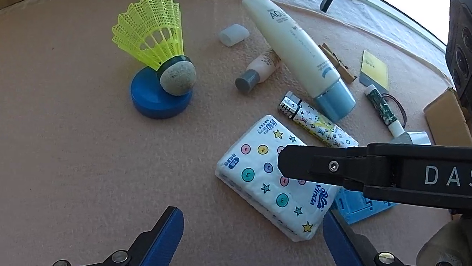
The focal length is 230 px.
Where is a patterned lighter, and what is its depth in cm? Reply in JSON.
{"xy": [298, 110], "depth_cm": 19.0}
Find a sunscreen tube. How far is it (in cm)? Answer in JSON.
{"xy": [308, 63], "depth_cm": 18.3}
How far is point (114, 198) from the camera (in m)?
0.13
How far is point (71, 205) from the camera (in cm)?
11.5
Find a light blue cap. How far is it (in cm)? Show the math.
Pixel: (337, 102)
Edge pixels: (326, 89), (346, 115)
Size in the image = sqrt((346 - 326)^2 + (115 - 89)^2) = 33 px
Real size: about 2.9 cm
Distance = focal length * real size / size in the image = 230 * 2.9 / 33 = 20.2 cm
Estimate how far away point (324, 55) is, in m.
0.20
